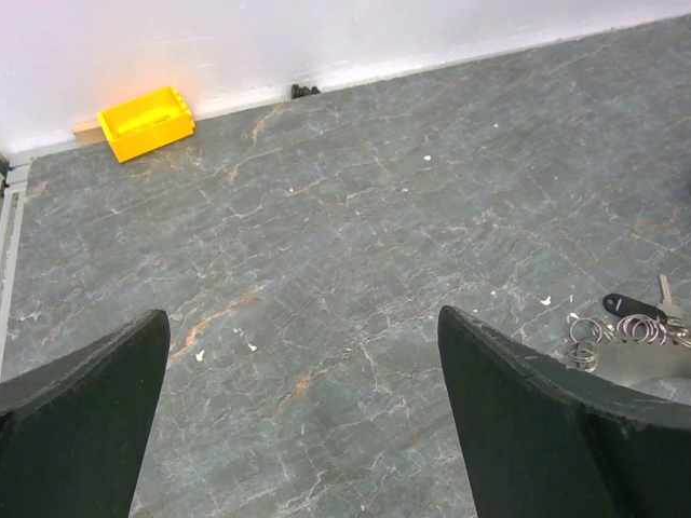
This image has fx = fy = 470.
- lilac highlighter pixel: Not found.
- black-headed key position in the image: x=620, y=304
